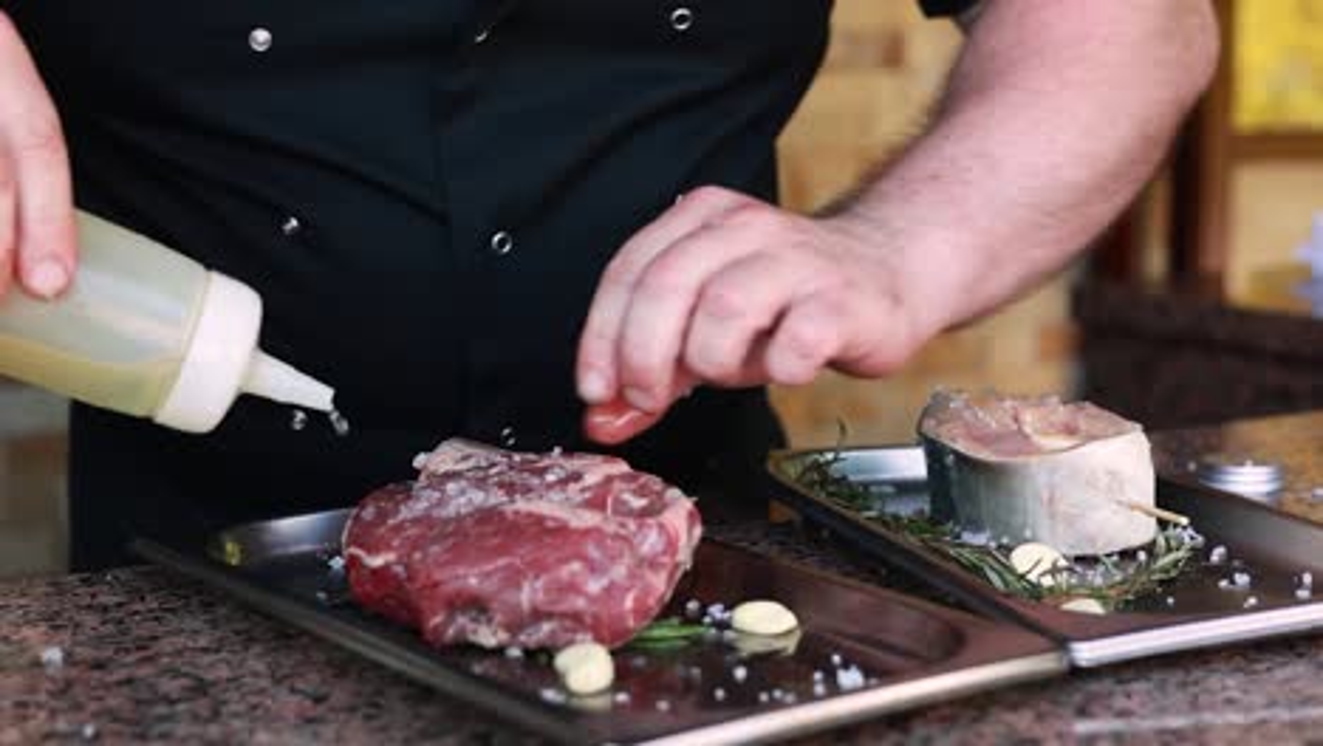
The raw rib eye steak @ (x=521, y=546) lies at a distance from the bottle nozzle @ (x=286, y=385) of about 0.2 metres.
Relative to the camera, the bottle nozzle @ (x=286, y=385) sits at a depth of 1.4 metres.
